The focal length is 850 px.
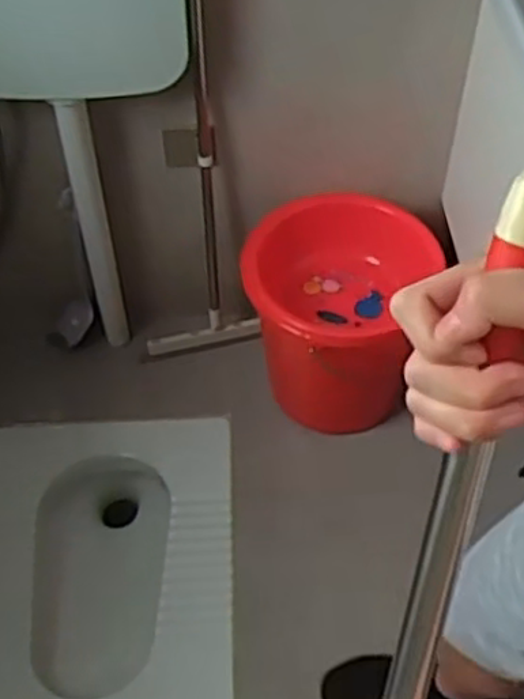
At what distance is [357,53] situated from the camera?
1334mm

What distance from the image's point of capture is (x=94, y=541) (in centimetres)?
172.1

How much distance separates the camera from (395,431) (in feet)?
5.267

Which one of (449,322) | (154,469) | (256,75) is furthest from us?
(154,469)

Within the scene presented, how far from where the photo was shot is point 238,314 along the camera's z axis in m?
1.705

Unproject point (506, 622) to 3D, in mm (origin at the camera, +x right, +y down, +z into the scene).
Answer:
(211, 233, 755)

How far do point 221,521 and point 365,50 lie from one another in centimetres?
86.9

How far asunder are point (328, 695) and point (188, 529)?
402 millimetres

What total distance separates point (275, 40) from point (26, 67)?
381 millimetres

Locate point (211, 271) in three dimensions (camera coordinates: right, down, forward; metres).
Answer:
(-0.097, -0.151, 1.633)

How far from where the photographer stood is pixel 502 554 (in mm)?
744

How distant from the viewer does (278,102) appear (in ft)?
4.561

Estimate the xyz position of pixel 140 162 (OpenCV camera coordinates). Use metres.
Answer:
(-0.210, -0.324, 1.451)

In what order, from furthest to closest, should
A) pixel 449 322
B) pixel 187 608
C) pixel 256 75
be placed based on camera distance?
1. pixel 187 608
2. pixel 256 75
3. pixel 449 322

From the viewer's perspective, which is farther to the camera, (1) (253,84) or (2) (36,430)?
(2) (36,430)

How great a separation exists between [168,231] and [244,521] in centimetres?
55.6

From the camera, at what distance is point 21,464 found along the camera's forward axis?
62.55 inches

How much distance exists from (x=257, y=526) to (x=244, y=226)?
55.3 cm

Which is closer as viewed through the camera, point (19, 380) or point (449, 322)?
point (449, 322)

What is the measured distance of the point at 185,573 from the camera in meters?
1.537

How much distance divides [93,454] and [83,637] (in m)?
0.340

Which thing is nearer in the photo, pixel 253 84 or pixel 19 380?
pixel 253 84

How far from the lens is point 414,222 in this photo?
59.22 inches
